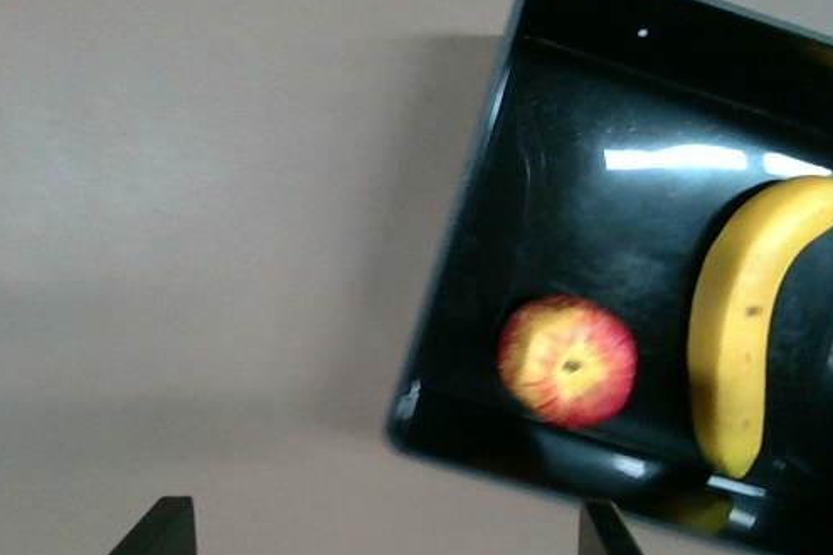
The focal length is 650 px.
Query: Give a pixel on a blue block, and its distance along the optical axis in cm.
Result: There isn't a blue block in this view.
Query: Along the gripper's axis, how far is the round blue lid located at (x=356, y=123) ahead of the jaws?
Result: I can't spot any round blue lid.
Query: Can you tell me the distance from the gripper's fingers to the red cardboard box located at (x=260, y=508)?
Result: I can't answer that: there isn't a red cardboard box in the photo.
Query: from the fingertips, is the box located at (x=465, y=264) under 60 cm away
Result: Yep
